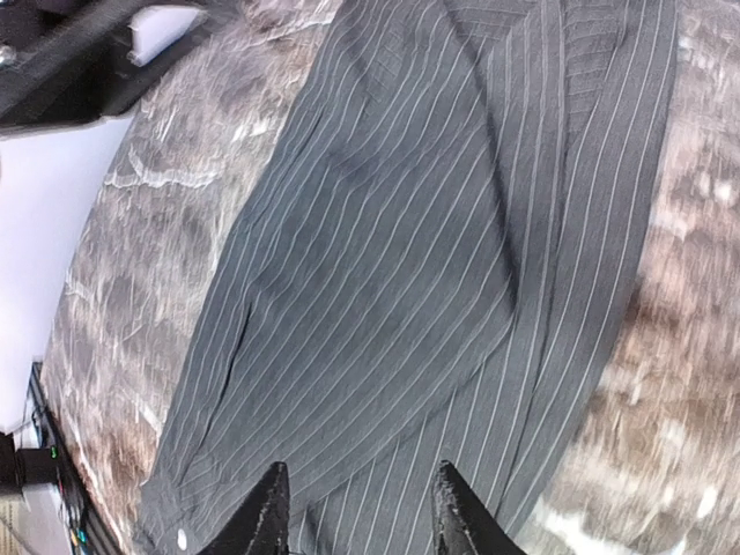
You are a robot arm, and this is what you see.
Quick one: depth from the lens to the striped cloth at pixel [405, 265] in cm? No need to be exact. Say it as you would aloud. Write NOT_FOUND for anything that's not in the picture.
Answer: Twenty-two centimetres.
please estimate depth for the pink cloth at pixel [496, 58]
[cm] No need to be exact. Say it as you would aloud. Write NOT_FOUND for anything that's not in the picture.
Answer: NOT_FOUND
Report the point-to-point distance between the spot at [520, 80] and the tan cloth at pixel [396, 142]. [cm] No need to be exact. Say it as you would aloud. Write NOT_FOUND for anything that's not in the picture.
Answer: NOT_FOUND
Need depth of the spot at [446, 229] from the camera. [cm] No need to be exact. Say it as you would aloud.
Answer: Twenty-one centimetres.
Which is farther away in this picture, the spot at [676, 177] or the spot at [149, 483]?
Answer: The spot at [149, 483].
